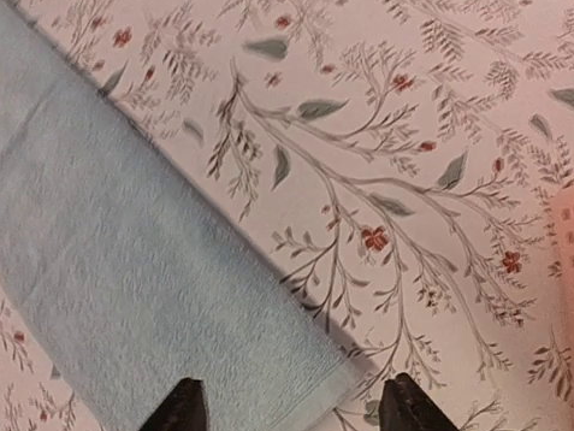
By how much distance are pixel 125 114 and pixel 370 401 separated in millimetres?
250

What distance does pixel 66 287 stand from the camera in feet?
0.83

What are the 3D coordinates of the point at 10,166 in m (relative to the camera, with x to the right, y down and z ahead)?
(-0.222, -0.035, 0.276)

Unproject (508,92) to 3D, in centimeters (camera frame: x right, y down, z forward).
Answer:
(15.6, -8.5, 25.1)

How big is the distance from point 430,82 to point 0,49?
1.242ft

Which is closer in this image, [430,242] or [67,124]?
[430,242]

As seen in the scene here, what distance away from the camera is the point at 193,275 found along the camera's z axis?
0.814 ft

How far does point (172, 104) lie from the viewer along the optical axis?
271mm

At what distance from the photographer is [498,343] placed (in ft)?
0.73

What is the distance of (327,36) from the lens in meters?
0.27

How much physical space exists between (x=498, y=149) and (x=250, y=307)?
0.19 m

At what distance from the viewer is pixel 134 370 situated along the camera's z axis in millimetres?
240

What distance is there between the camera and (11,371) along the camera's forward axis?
9.70 inches

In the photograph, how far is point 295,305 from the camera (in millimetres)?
240

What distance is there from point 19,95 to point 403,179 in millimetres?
312

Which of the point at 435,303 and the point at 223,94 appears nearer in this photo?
the point at 435,303

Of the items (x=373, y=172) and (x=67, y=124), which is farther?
(x=67, y=124)

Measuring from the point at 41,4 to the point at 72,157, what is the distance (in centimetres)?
17.8

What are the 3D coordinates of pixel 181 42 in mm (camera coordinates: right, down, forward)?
(-79, -127, 280)

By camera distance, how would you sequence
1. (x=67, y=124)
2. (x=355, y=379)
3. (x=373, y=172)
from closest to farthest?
(x=355, y=379) < (x=373, y=172) < (x=67, y=124)

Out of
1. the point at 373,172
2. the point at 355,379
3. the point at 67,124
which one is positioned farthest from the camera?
the point at 67,124

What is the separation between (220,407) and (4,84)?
31.8 cm

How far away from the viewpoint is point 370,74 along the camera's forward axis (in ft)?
0.86
